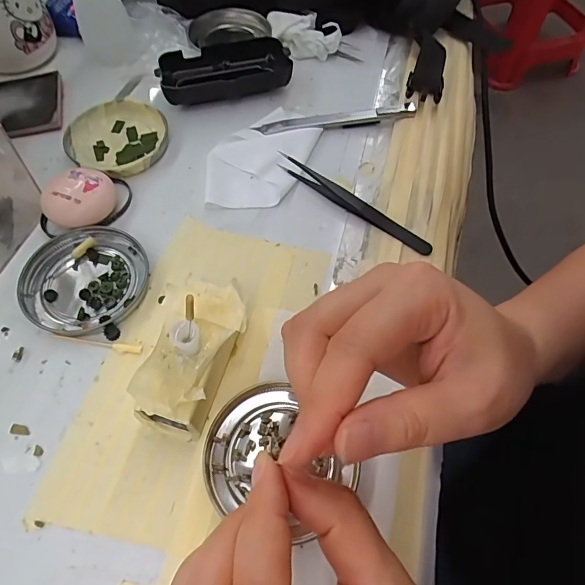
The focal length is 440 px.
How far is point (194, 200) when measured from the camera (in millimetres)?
320

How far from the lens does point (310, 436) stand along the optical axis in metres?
0.142

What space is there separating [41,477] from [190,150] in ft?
0.811

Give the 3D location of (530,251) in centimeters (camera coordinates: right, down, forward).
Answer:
(101.4, -17.7, 188.4)

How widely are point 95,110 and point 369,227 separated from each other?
9.72 inches

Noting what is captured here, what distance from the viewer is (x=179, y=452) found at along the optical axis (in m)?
0.235

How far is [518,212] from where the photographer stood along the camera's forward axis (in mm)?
1818

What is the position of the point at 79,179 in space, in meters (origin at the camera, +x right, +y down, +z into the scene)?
(-0.146, -0.078, 0.300)

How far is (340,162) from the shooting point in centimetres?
34.4

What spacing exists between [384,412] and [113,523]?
159 mm

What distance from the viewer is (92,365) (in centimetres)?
26.0

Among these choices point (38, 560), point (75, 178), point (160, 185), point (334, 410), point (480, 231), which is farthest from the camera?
point (480, 231)

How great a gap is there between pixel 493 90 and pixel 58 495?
1.957 m

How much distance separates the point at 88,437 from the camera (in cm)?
23.9

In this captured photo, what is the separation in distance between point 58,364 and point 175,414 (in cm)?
9.6

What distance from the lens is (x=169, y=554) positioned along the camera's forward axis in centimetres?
21.3

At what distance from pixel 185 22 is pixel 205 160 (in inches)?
7.02

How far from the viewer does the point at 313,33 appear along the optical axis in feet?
1.316

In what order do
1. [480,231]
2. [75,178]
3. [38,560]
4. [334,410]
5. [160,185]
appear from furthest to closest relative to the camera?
[480,231] > [160,185] > [75,178] > [38,560] > [334,410]

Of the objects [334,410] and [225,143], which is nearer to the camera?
[334,410]

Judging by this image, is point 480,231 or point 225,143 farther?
point 480,231

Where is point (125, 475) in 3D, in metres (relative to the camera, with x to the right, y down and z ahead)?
(-0.088, 0.097, 0.230)

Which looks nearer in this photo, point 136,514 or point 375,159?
point 136,514
